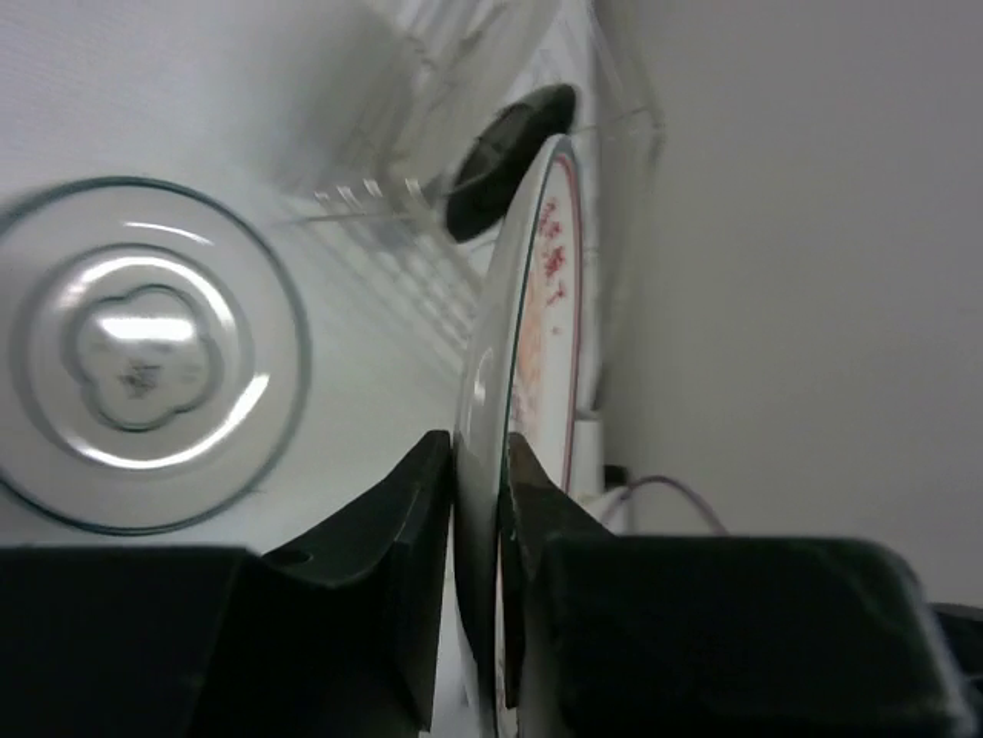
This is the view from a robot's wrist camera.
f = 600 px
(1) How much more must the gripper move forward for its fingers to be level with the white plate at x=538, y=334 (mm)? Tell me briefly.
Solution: The white plate at x=538, y=334: 78 mm.
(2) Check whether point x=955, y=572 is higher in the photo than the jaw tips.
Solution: No.
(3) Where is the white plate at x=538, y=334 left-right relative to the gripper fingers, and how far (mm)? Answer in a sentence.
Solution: My estimate is 22 mm right.
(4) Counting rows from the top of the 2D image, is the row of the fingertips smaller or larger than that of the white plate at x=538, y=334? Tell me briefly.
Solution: The row number is larger for the fingertips.
